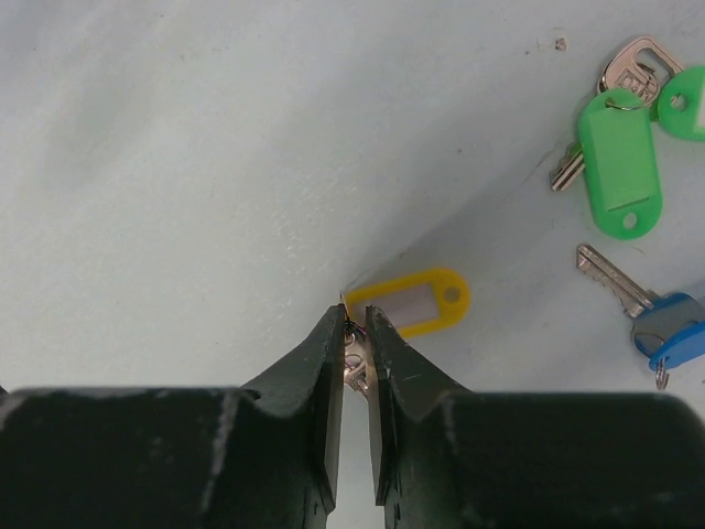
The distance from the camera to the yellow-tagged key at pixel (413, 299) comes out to 154 mm.
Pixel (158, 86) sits 155 mm from the camera.
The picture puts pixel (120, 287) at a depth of 166 mm.
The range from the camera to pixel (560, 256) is 149 mm.
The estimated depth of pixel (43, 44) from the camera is 158 mm.
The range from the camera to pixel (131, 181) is 160 mm.
